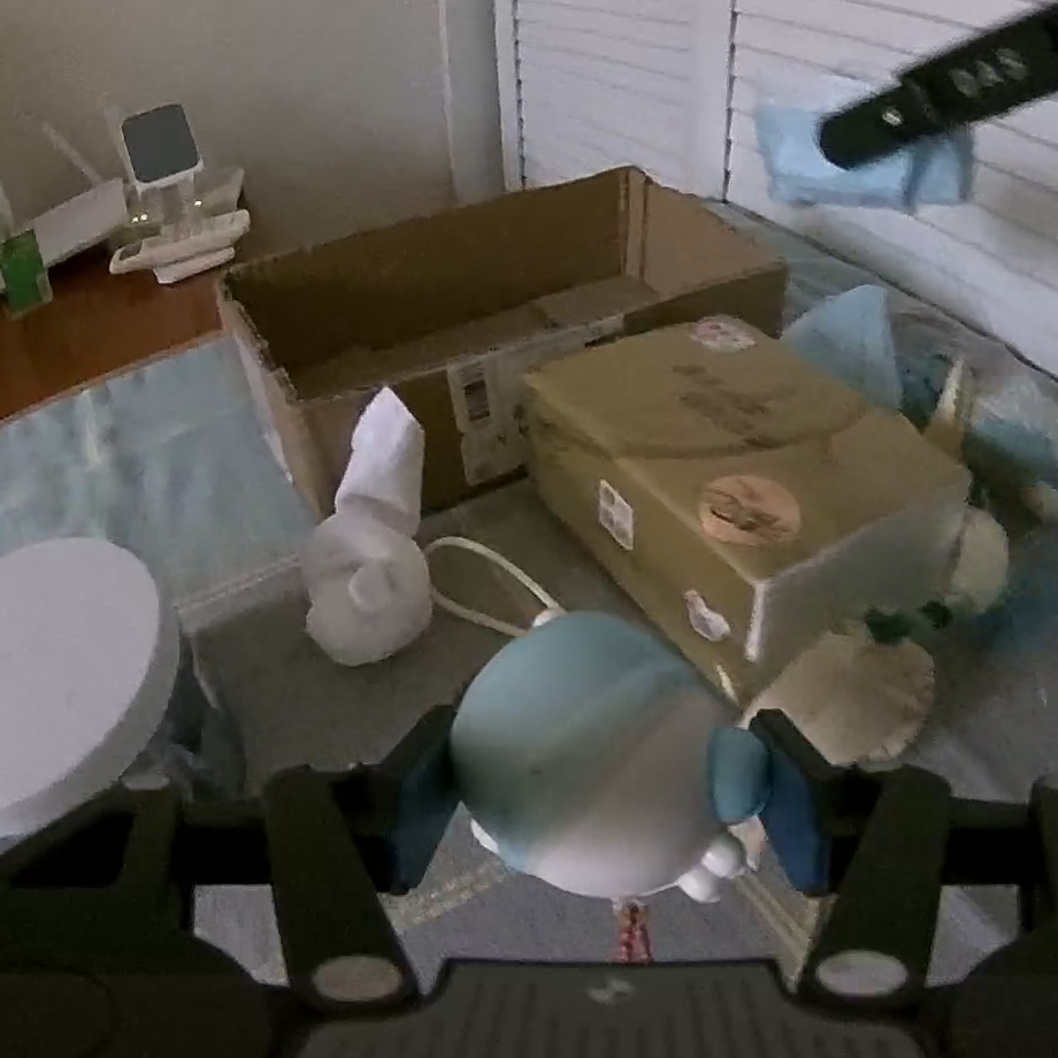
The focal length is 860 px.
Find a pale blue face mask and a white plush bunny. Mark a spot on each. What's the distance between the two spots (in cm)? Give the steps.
Pale blue face mask: pixel (897, 182), depth ≈ 23.9 cm
White plush bunny: pixel (373, 567), depth ≈ 26.3 cm
Difference in the image plane ≈ 20.1 cm
Depth difference = 26.3 - 23.9 = 2.4 cm
Straight-line distance = √(difference in the image plane² + depth difference²) = √(20.1² + 2.4²) = 20.2 cm
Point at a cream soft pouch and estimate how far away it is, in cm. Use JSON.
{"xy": [861, 698], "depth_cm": 20.0}
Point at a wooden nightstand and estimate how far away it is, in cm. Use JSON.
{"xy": [33, 359], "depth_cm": 57.8}
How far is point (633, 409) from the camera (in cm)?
28.3
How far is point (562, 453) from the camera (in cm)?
30.2
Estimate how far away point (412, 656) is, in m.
0.28
